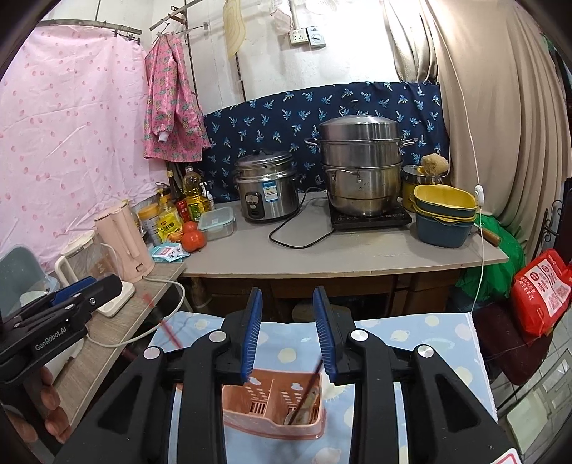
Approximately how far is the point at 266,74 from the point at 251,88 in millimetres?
108

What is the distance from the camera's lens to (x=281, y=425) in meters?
0.195

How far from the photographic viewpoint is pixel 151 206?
2.648ft

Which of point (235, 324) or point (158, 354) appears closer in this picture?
point (158, 354)

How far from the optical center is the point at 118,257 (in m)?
0.536

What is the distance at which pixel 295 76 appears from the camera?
34.73 inches

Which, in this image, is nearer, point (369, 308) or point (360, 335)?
point (360, 335)

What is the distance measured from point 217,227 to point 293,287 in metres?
0.353

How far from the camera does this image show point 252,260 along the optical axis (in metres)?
0.666

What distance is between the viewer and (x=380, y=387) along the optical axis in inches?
2.01

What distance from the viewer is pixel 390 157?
599mm

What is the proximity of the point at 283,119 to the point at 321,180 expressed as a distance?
1.189ft

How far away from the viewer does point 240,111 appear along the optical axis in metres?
0.914

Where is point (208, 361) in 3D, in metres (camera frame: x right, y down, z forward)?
(-0.026, 0.041, 0.062)

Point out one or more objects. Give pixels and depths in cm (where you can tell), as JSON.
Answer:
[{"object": "spoon", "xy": [296, 415]}, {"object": "counter", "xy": [357, 256], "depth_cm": 59.9}]

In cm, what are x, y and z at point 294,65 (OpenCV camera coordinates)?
(3.3, -87.0, 85.3)

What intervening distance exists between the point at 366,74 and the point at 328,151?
2.032ft

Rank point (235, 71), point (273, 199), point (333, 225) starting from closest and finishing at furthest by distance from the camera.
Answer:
point (333, 225) → point (273, 199) → point (235, 71)
